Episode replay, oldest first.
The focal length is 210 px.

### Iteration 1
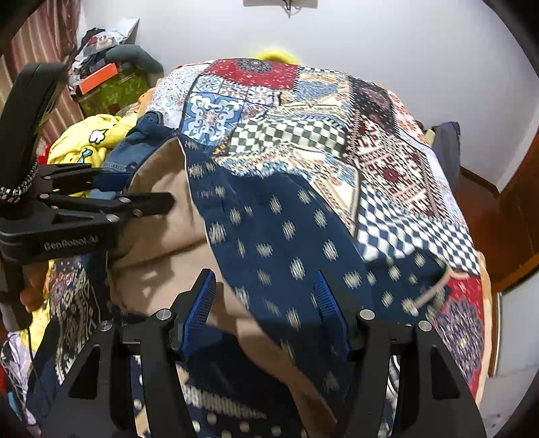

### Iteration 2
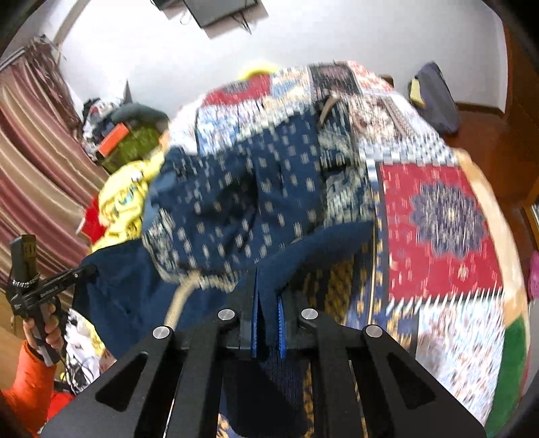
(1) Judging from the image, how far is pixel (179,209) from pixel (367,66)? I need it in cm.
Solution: About 142.3 cm.
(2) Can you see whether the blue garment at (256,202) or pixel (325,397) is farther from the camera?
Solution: The blue garment at (256,202).
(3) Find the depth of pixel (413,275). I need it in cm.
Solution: About 16.7 cm.
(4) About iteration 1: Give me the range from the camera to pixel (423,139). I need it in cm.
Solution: About 39.9 cm.
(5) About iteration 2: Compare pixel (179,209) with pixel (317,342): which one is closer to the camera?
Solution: Pixel (317,342).
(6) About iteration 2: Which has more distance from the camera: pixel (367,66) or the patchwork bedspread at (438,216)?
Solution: Pixel (367,66).
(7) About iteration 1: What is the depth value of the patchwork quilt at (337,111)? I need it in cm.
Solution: About 33.3 cm.
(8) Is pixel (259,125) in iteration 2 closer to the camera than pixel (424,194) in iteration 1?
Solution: No.
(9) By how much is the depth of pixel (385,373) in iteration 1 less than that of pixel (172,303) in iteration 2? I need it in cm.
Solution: 17.8 cm.
